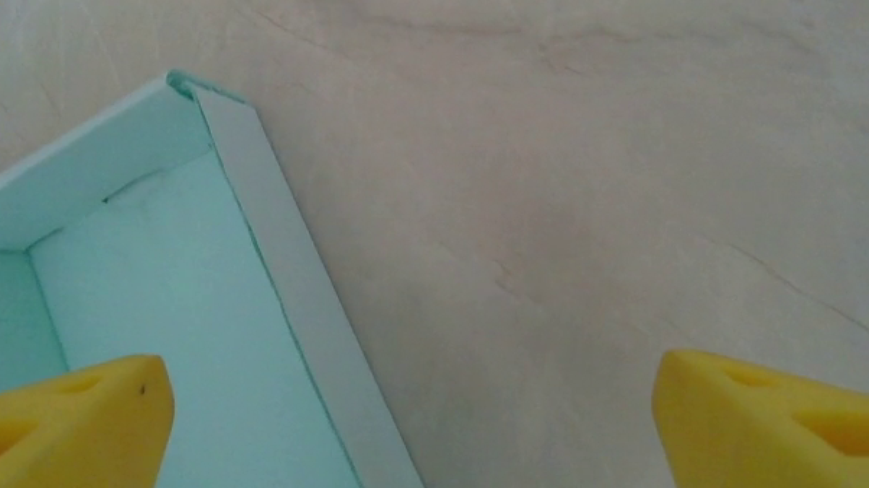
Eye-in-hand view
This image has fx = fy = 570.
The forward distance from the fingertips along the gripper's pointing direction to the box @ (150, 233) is 9.5cm.
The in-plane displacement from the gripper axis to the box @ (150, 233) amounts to 8.7cm to the left and 3.2cm down.
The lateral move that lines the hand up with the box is 8.7cm to the left.
